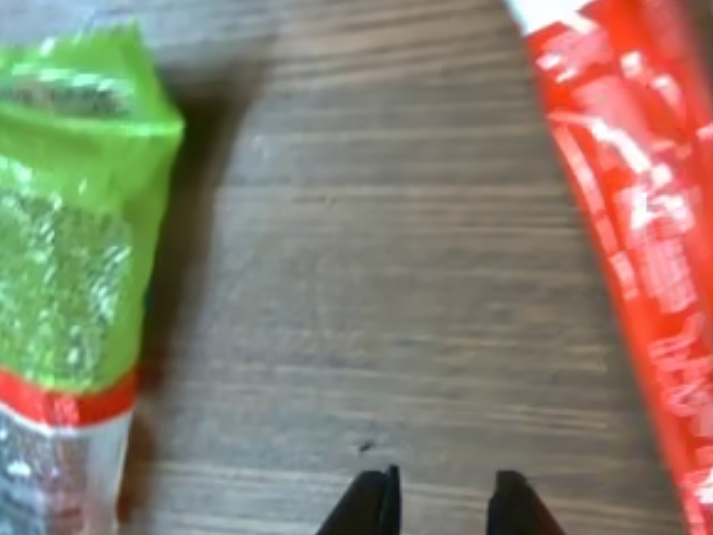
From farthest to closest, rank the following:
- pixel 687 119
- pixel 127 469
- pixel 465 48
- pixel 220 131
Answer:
pixel 127 469, pixel 220 131, pixel 465 48, pixel 687 119

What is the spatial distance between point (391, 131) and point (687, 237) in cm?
6.1

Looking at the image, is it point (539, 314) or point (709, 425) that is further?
point (539, 314)

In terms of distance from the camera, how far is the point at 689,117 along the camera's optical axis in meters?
0.13

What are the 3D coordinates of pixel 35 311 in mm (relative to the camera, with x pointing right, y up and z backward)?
(-64, -9, -171)

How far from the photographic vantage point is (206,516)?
0.20 meters

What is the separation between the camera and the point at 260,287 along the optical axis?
0.18m

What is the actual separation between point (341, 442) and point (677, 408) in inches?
2.90

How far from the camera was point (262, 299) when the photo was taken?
0.18 metres

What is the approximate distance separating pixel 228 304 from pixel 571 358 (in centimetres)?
7.5

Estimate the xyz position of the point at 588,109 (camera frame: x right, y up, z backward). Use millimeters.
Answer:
(39, 27, -130)

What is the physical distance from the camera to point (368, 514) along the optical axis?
0.265 feet

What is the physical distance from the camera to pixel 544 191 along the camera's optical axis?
0.491 ft

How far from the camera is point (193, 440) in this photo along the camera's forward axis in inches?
7.54

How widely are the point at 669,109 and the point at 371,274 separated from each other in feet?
0.23

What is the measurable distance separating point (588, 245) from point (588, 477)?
0.05 meters

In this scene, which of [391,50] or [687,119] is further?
[391,50]

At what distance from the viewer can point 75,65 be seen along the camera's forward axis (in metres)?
0.15

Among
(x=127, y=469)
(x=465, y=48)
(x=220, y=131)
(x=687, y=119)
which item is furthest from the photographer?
(x=127, y=469)

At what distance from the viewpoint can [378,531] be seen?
7.8 cm

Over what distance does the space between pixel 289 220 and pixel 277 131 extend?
19 mm

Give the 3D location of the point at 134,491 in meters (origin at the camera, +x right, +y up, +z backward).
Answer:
(-0.052, -0.053, -0.201)
